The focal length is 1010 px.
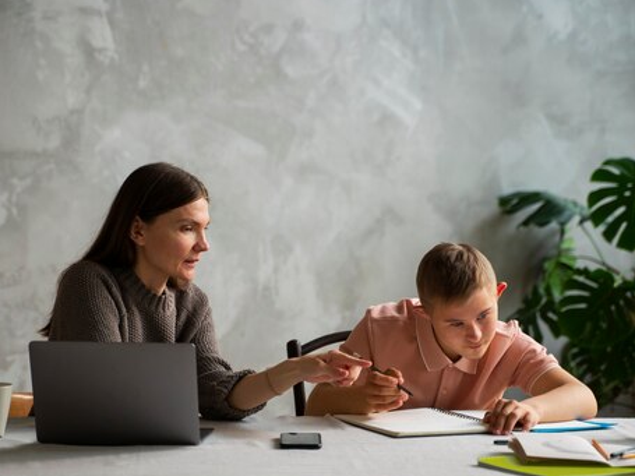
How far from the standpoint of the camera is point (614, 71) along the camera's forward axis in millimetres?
3950

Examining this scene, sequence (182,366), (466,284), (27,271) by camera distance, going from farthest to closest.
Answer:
(27,271) → (466,284) → (182,366)

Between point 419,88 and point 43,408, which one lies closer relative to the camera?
point 43,408

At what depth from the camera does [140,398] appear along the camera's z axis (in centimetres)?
161

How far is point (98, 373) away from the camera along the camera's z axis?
1603 mm

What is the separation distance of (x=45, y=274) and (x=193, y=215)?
156cm

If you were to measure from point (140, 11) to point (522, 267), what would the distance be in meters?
1.72

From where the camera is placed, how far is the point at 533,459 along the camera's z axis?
59.6 inches

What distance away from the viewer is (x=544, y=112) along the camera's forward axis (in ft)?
12.9

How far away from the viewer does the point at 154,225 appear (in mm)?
2160

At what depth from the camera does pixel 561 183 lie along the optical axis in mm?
3943

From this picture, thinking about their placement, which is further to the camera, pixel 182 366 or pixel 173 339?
pixel 173 339

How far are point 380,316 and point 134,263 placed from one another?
0.55 meters

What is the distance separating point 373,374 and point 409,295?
6.29 feet

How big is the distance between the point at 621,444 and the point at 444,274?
0.46 metres

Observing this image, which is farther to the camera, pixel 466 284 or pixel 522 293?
pixel 522 293

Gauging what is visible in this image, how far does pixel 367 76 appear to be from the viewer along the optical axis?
380 centimetres

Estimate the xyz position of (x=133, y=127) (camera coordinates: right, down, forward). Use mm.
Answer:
(-657, -393, 3605)

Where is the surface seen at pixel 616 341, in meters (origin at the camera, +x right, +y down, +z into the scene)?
(1.04, 0.36, 3.54)

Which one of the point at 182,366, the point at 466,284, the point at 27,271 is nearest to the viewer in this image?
the point at 182,366

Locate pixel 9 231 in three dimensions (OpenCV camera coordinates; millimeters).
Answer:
(-1082, -25, 3529)

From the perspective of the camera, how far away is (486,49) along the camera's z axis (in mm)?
3875

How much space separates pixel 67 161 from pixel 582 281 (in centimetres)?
196
